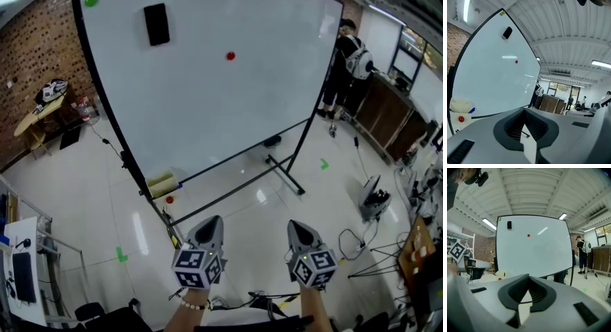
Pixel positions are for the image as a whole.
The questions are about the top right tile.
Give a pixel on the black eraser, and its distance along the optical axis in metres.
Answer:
[506,33], 0.313 metres

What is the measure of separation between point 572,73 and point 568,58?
1793 millimetres

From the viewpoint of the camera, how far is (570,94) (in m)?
4.31

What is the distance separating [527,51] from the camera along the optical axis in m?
0.65

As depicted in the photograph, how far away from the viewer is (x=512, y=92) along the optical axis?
1.870 feet

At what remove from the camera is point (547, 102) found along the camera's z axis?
2609 millimetres

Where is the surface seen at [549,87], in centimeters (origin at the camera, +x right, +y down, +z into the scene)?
(173.9, 43.0, 448.1)

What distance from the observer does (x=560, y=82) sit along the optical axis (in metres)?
4.34

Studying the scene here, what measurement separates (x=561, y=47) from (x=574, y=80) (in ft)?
11.38

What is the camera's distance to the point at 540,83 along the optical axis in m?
4.56

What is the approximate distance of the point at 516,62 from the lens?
52.1 centimetres

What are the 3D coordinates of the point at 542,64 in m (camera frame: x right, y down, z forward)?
(0.904, -1.151, 3.426)

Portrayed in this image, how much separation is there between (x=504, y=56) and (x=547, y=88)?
4.36 metres

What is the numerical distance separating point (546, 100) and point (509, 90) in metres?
2.56

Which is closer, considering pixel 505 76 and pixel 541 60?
pixel 505 76

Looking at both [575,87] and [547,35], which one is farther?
[575,87]

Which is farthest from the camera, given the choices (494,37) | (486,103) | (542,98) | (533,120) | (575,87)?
(575,87)

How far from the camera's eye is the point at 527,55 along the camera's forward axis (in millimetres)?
666
